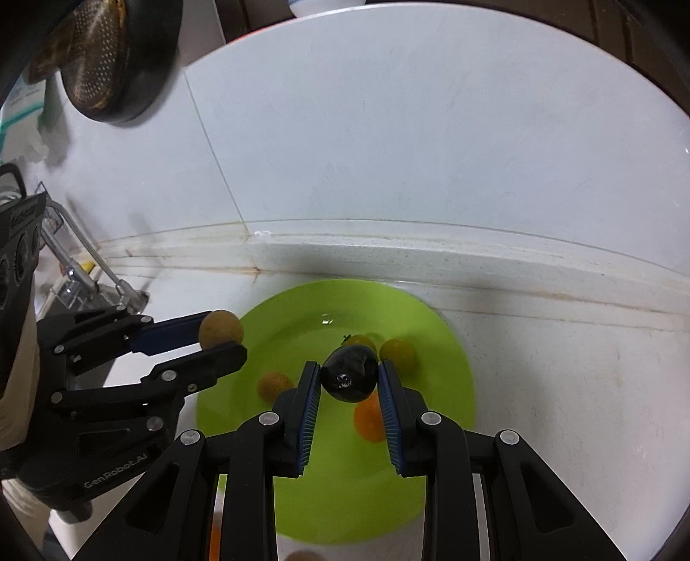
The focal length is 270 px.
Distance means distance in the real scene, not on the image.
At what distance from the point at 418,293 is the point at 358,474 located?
0.551 ft

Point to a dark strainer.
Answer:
(104, 56)

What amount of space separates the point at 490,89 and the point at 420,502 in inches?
10.47

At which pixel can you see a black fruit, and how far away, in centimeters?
(350, 373), 11.0 centimeters

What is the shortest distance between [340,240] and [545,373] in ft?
0.736

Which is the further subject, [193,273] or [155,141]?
[193,273]

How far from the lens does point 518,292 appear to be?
0.743ft

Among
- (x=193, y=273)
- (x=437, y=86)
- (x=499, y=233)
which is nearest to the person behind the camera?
(x=437, y=86)

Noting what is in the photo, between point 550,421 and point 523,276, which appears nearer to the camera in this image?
point 550,421

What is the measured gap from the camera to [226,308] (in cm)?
27.4

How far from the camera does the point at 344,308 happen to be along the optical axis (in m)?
0.234

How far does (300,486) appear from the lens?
14.8 cm

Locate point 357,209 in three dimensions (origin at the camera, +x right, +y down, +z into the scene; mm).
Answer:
(8, -76, 225)

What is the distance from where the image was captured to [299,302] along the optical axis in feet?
0.789

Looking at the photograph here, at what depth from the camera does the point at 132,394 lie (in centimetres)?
7.6

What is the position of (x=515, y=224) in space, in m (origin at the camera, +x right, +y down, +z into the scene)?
(0.144, -0.062, 0.190)

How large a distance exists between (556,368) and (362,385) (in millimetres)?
188

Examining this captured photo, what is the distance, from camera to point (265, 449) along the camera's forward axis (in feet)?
0.213

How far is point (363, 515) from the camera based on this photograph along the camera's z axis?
4.90 inches
